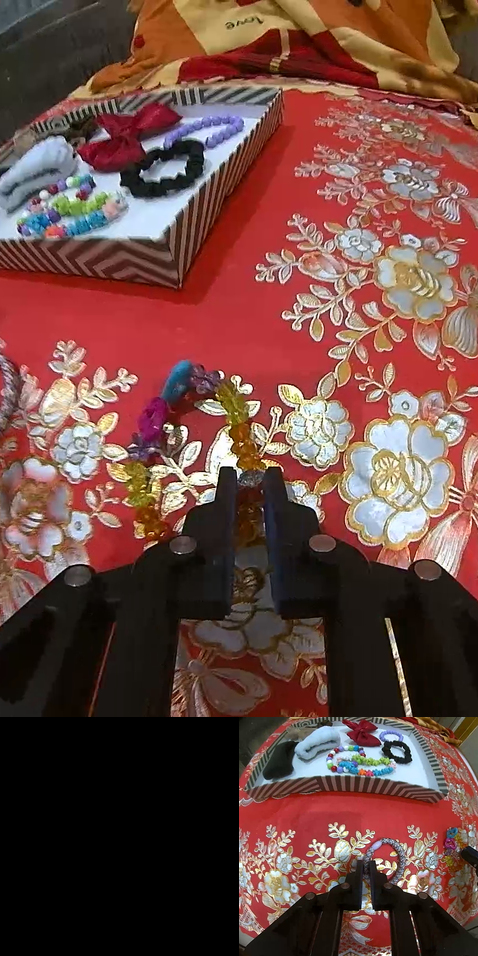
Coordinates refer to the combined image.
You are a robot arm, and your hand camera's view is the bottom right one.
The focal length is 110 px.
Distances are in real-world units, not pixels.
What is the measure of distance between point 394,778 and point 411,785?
0.051 meters

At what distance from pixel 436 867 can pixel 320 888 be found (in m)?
0.165

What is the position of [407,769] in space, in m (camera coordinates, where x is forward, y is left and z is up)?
(0.163, -0.086, 0.120)

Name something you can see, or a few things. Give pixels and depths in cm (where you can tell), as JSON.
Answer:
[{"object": "red tablecloth", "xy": [322, 816], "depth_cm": 13.9}, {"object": "grey woven bracelet", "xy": [400, 856]}, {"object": "striped tray", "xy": [348, 786], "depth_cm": 13.1}]

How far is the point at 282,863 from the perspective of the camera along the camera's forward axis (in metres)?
0.124

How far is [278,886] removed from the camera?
118 mm

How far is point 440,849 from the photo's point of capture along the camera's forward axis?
143 mm

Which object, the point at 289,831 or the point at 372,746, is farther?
the point at 372,746

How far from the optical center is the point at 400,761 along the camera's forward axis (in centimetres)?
15.8

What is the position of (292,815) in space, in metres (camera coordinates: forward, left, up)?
(0.137, 0.092, 0.029)

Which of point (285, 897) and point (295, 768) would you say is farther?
point (295, 768)

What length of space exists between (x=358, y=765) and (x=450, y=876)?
9.50 inches

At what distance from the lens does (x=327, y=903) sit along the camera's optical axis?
6.3 centimetres

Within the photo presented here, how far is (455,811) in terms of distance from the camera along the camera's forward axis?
161 millimetres

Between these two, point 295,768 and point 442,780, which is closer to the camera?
point 442,780

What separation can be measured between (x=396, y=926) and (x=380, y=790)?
0.144 m

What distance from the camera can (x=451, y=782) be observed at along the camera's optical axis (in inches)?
6.97

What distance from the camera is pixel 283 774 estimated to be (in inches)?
5.41
